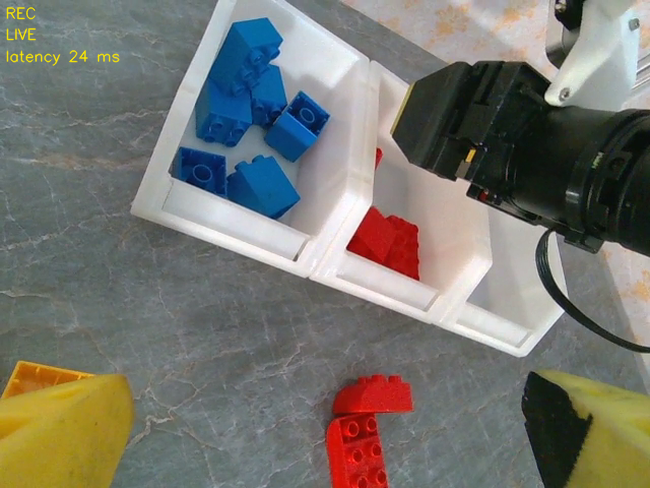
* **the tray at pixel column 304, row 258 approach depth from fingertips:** 16.7 cm.
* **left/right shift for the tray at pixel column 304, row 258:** 1.4 cm to the left.
